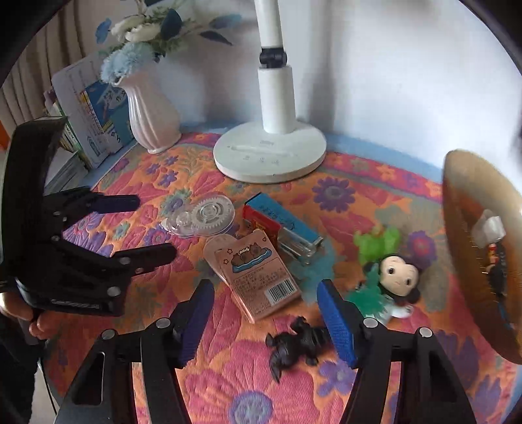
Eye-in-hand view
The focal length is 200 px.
Which side of the photo is the pink vase not on, right or left?

Right

If this photo were flipped horizontally, which side of the black toy creature would the pink vase appear on, right or left?

Right

After a left-right flip of the picture, where would the green toy sit relative to the black toy creature: right or left?

Left

For someone facing the lens head-on, which arm, left or right, could reach the doll without crossing their body?

Left

Suppose the arm on whichever side of the frame is closer handles the doll. Is that the right-side arm?

Yes

The green toy should sit in the middle of the final image. Adding canvas is not allowed, only trimming: which side, left or right?

Left

